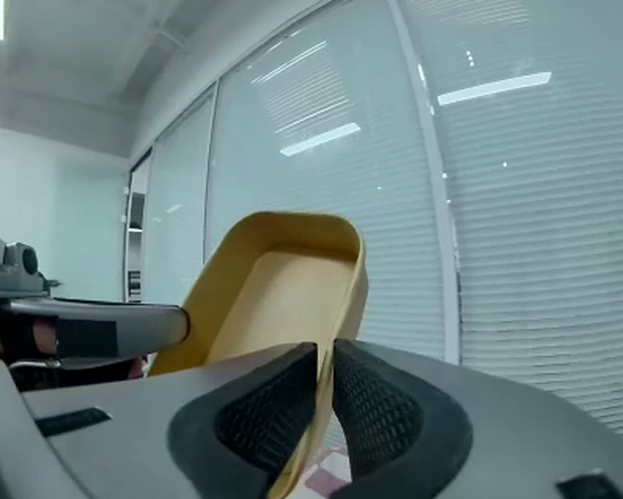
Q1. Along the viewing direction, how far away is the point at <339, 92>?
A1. Maybe 691 mm.

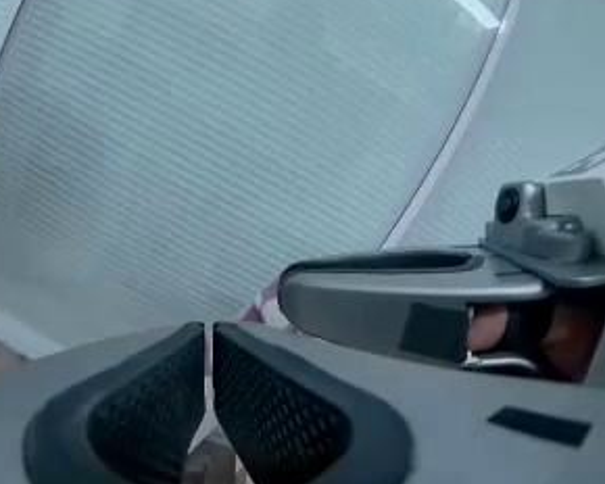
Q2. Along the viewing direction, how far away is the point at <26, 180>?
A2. Maybe 551 mm.

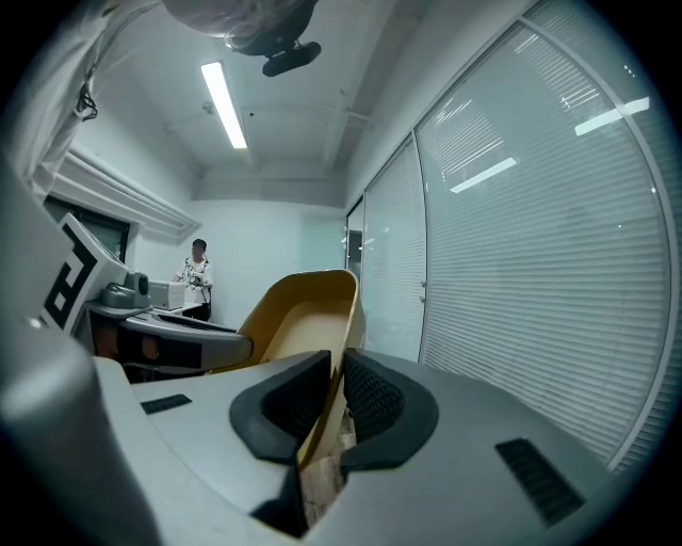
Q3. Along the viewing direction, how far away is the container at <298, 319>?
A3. Maybe 165 mm.

